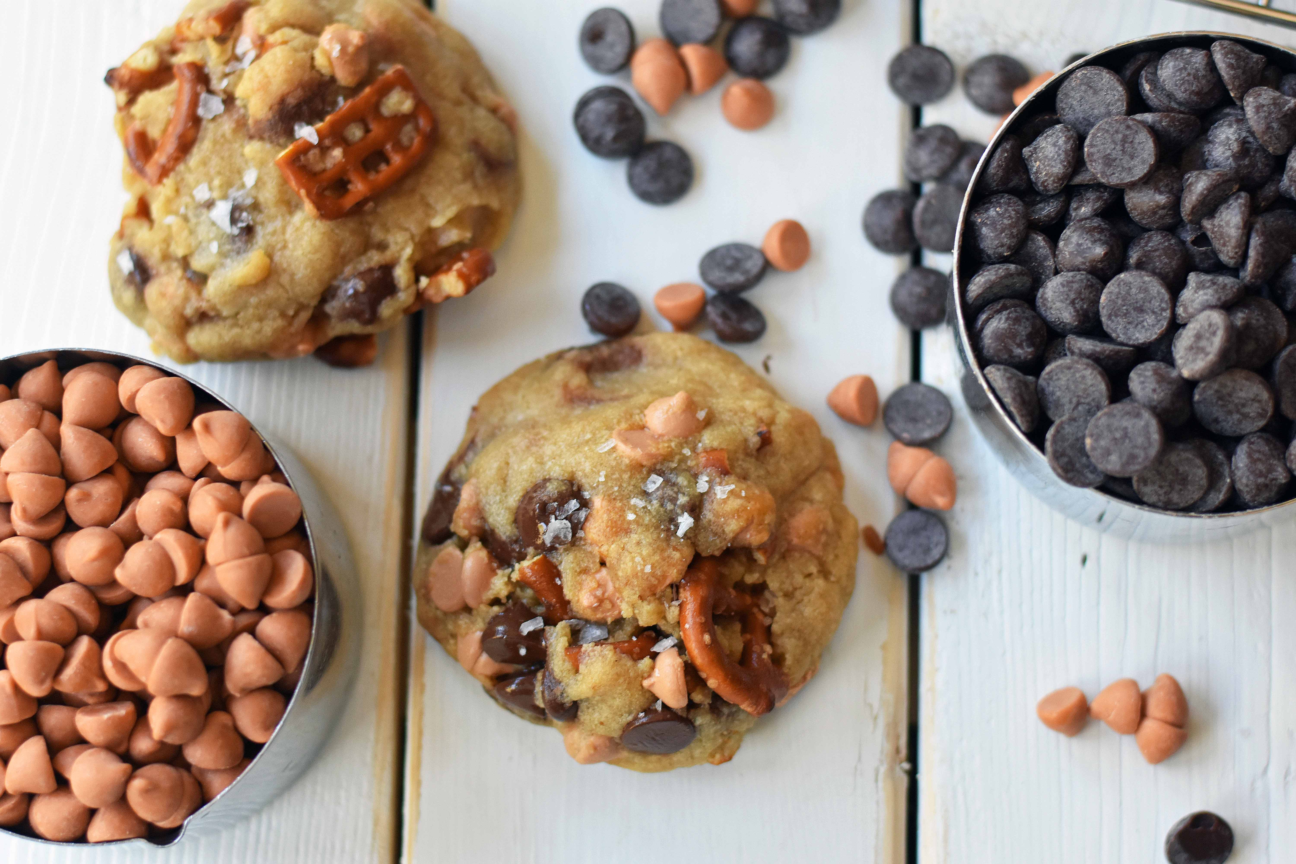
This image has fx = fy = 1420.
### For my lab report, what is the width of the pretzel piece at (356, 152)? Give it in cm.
Roughly 1.6 cm.

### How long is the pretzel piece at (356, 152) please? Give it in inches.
I'd say 1.0 in.

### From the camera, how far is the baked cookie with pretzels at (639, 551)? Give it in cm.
Its depth is about 22.5 cm.

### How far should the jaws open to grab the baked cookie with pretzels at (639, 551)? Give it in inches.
2.8 in or so.

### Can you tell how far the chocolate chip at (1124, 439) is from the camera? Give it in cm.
It's 21.5 cm away.

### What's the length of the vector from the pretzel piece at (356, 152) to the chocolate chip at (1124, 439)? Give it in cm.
Just about 13.2 cm.

